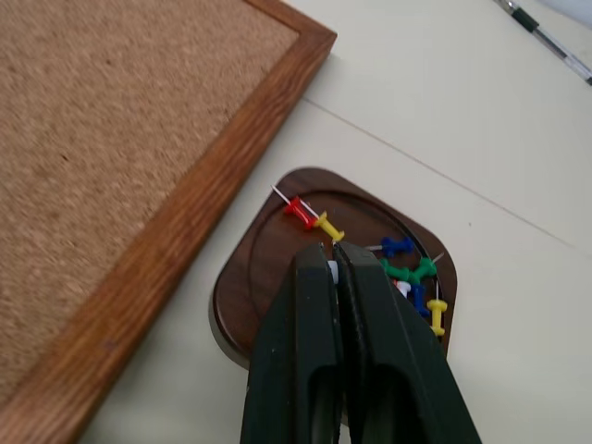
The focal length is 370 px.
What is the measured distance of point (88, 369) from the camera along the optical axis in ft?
0.31

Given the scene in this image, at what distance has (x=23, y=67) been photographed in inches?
5.29

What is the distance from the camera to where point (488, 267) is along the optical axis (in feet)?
0.63

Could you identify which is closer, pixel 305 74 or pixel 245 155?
pixel 245 155

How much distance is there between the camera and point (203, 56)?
0.17 metres

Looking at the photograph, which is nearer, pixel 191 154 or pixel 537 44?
pixel 191 154

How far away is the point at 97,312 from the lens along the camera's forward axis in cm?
10.2

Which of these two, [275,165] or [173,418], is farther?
[275,165]

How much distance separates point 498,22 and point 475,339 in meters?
0.36

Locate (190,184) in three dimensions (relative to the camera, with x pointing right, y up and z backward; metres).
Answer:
(-0.037, 0.014, -0.133)

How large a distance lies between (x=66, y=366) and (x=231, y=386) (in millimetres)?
49

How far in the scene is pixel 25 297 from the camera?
0.10m

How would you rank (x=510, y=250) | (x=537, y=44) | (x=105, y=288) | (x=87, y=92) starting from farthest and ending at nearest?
(x=537, y=44) > (x=510, y=250) > (x=87, y=92) > (x=105, y=288)

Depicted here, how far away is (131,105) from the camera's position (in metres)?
0.14

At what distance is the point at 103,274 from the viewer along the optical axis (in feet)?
0.36

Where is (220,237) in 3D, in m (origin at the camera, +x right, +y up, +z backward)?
(-0.028, -0.006, -0.143)

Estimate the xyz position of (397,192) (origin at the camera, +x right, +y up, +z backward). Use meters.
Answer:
(0.056, 0.015, -0.194)

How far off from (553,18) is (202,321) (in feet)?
1.83

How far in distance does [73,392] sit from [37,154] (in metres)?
0.08

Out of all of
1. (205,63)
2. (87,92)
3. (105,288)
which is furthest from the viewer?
(205,63)

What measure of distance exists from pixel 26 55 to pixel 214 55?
0.250 ft

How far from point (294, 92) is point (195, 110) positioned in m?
0.05

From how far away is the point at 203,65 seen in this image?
0.554 feet
